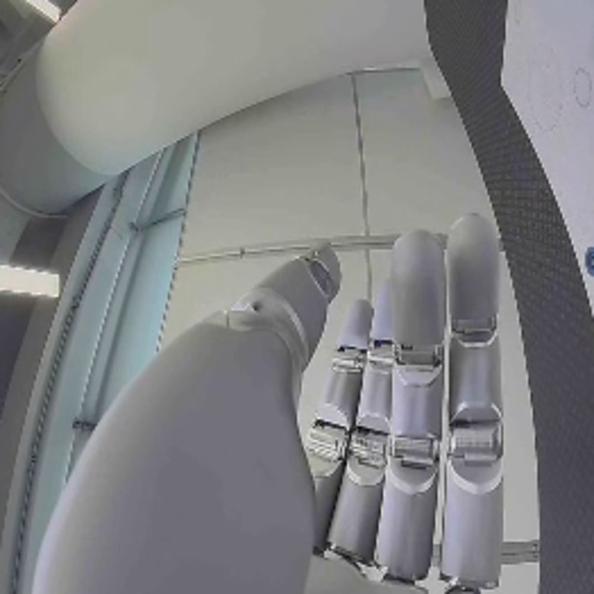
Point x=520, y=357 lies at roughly 85 cm from the camera.
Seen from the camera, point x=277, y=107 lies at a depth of 157 cm.
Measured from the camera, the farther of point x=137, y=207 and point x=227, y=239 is point x=137, y=207.
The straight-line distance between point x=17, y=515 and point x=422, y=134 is 236 cm.
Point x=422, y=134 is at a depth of 121 cm.
